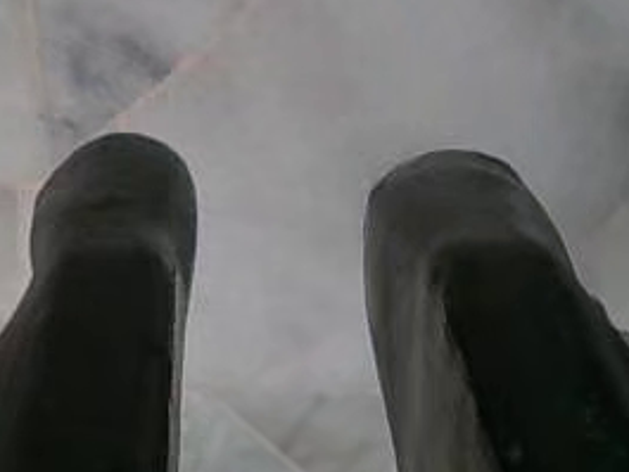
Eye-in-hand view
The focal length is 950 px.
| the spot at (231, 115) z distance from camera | 638 millimeters |
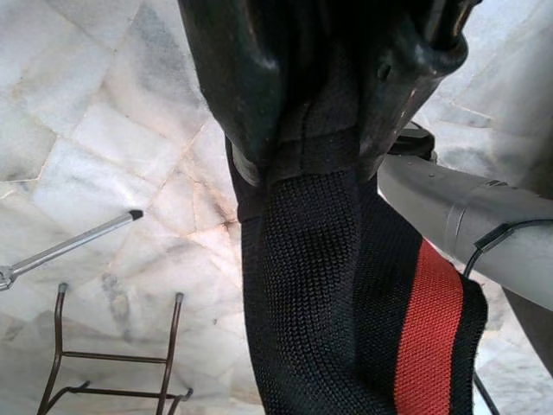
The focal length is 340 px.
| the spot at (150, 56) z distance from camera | 761 millimeters |
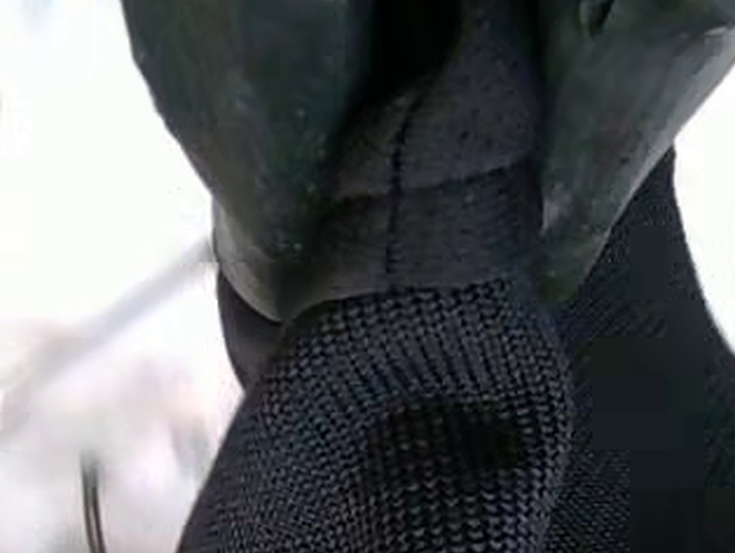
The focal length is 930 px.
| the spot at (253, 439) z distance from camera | 69 millimeters |
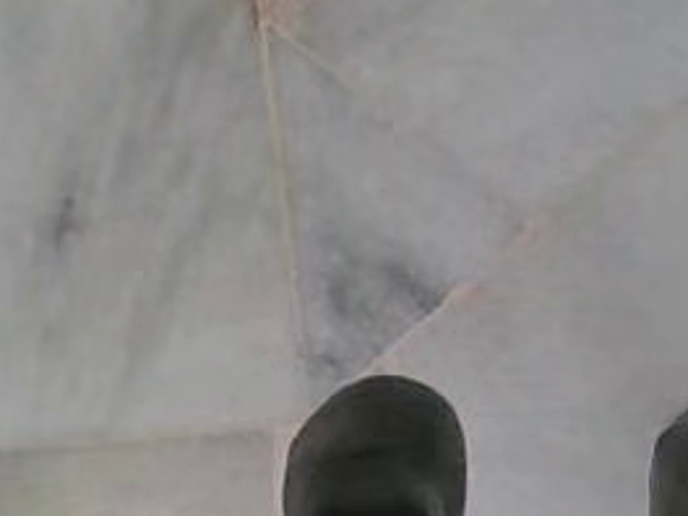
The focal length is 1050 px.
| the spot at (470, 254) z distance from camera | 644 millimeters |
